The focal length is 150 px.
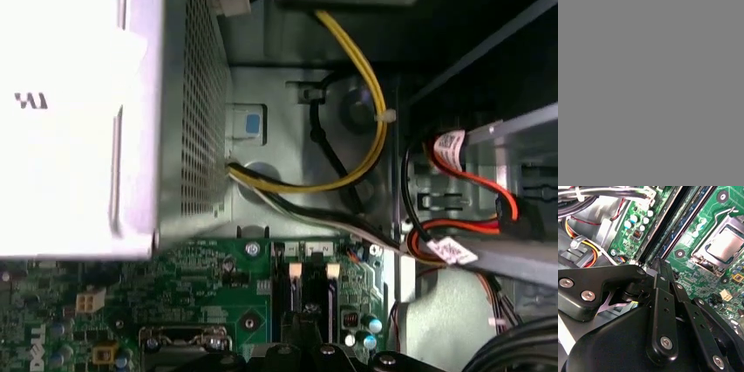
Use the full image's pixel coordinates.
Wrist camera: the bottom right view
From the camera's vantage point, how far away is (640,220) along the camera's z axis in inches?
6.71

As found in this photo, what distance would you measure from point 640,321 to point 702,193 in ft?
0.471

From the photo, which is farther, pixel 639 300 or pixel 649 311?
pixel 639 300

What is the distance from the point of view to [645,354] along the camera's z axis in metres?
0.064

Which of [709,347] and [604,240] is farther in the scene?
[604,240]

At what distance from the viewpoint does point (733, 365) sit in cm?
8.5

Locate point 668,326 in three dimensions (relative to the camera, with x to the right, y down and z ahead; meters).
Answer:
(0.009, 0.023, 0.075)

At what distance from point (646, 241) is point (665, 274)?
0.166 ft

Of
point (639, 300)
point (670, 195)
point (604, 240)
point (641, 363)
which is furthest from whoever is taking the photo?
point (604, 240)

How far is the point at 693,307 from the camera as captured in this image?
4.03 inches

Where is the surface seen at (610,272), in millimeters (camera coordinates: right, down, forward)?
(-26, -4, 100)

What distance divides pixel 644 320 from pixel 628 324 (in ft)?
0.033

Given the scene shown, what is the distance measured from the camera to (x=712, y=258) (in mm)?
189

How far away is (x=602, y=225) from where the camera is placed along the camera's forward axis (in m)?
0.185

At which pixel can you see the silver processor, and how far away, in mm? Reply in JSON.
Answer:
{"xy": [726, 244], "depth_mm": 178}

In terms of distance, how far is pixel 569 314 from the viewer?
0.071 metres

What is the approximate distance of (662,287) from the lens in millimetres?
117
